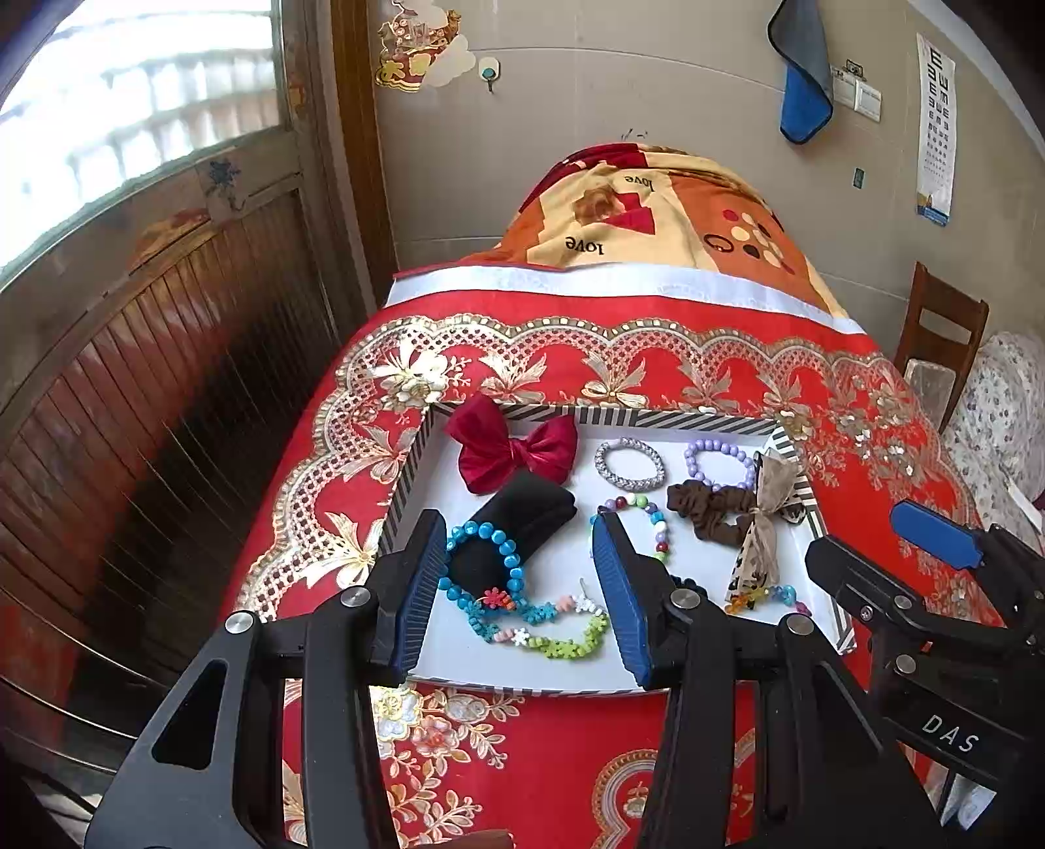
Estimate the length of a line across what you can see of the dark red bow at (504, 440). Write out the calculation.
Actual size ≈ 9.4 cm
Edge pixels: (463, 446), (576, 431)
Size in the image = √((576 − 463)² + (446 − 431)²) = 114 px
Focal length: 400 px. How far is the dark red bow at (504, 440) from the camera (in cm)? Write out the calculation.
Depth = focal length × actual size ÷ size in the image = 400 × 9.4 ÷ 114 = 33.0 cm
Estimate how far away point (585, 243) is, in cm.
49.2
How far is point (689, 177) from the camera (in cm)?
57.9
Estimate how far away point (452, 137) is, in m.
0.601
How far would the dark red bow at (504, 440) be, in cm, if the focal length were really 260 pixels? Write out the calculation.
Depth = focal length × actual size ÷ size in the image = 260 × 9.4 ÷ 114 = 21.4 cm
